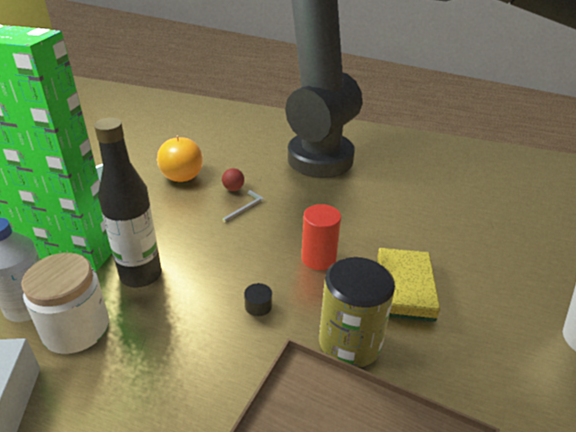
[request] At what distance from the camera does point (40, 204) appear in centimetres?
[reply] 60.7
[request] I'm checking: point (1, 189) further than 30 centimetres from the camera? (yes/no)
[reply] Yes.
[request] Next: the ball at (233, 179) or the bottle at (126, 210), which is closer to the camera?
[reply] bottle
[request] How far back from the lens is the cylinder at (258, 299) in centimetres?
[reply] 59.9
[request] Estimate how far the ball at (233, 179) lies from the bottle at (126, 210) in the physical scene. In centimetres, please.
[reply] 26.5
[request] What depth would a depth sensor at the camera report for point (216, 164) in centimetres?
[reply] 89.8
[request] For this image, determine the depth of point (24, 16). In centimetres, please.
[reply] 110.1
[request] What depth does the camera see point (31, 216) at in centimetres?
[reply] 62.6
